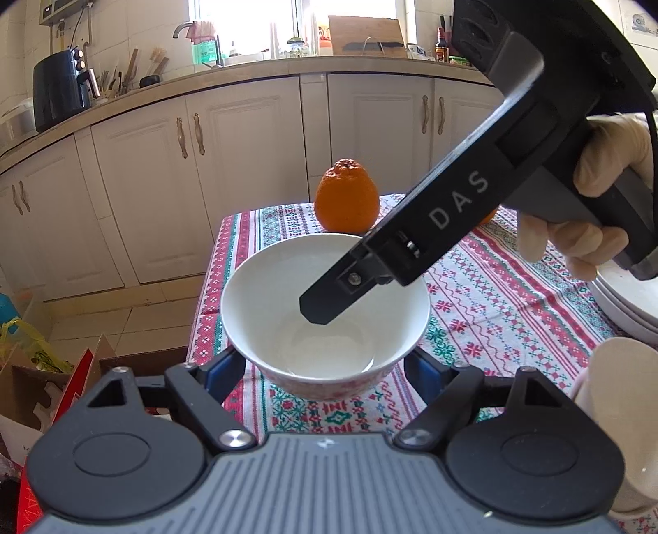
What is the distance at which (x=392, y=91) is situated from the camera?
2.864ft

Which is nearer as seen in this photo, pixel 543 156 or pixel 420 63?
pixel 543 156

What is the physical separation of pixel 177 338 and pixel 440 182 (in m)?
1.12

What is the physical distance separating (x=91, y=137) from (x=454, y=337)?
1.16 metres

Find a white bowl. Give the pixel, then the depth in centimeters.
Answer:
(329, 349), 18.3 centimeters

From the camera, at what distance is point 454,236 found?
0.257 feet

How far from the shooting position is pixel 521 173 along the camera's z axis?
6.9 cm

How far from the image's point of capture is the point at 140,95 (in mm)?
694

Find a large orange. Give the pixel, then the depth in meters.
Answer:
(346,197), 0.339 meters

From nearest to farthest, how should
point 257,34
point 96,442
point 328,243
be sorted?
point 96,442, point 328,243, point 257,34

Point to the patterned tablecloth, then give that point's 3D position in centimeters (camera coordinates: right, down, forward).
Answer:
[514,296], at (18.6, 1.9, 26.5)

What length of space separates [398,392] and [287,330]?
86 millimetres

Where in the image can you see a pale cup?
(620, 394)

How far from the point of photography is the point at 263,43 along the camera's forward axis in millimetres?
1087

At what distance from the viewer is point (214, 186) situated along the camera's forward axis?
0.95 m

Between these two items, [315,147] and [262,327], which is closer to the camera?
[262,327]

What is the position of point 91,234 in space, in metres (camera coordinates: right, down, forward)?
(-0.906, -0.163, 0.924)

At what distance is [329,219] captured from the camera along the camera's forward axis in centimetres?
35.3

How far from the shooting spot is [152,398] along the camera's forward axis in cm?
8.5

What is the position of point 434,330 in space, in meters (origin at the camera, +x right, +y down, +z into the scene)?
(0.088, 0.044, 0.239)

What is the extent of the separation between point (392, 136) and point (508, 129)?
1.02 metres
